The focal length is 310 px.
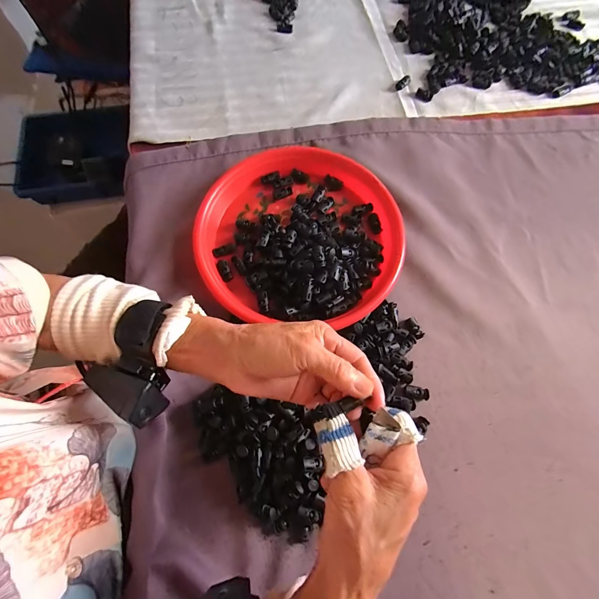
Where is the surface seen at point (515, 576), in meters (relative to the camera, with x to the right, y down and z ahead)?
(0.211, 0.271, 0.304)

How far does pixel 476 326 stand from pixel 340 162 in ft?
0.91

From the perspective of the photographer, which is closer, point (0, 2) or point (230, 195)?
point (230, 195)

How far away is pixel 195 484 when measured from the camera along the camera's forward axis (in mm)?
325

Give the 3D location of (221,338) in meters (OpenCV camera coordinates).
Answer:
(-0.060, 0.030, 0.240)

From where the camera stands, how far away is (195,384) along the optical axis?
1.162ft

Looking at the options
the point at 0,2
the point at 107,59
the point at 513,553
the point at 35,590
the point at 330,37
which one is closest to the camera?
the point at 35,590

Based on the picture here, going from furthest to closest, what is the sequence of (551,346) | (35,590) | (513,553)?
1. (551,346)
2. (513,553)
3. (35,590)

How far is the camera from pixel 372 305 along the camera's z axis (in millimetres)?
361

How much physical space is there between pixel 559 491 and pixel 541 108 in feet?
1.80

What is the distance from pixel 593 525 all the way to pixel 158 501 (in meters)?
0.44

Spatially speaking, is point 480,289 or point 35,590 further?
point 480,289

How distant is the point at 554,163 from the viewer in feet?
1.53

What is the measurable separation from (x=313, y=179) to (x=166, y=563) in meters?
0.47

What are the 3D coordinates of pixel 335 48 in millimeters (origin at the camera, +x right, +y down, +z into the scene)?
(62, -435, 539)

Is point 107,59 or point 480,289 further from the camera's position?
point 107,59

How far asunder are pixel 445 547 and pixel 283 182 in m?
0.46

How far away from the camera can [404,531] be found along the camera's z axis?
0.19 meters

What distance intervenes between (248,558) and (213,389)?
16.4 cm

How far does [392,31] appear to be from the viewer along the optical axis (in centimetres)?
55.2

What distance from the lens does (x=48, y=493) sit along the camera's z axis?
0.20 meters

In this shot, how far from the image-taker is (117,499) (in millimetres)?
290

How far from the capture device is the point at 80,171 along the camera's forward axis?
696 mm
